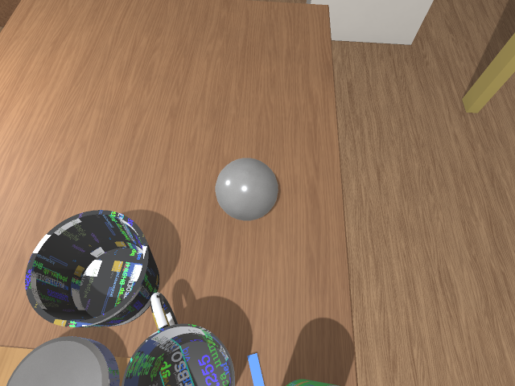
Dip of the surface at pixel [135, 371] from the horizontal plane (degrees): 88
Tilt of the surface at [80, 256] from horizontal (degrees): 83
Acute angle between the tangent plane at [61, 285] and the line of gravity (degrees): 7
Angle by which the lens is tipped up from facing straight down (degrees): 28
